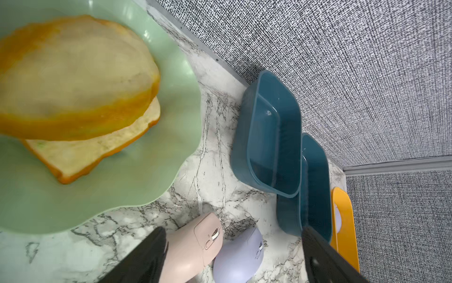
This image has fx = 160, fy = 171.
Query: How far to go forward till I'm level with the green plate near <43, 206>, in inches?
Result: 1 in
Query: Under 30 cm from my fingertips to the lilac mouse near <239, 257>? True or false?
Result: true
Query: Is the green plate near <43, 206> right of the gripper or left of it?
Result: left
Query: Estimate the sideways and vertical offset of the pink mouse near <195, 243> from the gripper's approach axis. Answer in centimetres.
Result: left: 5 cm, down: 11 cm
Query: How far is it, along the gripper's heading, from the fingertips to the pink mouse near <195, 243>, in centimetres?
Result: 7 cm
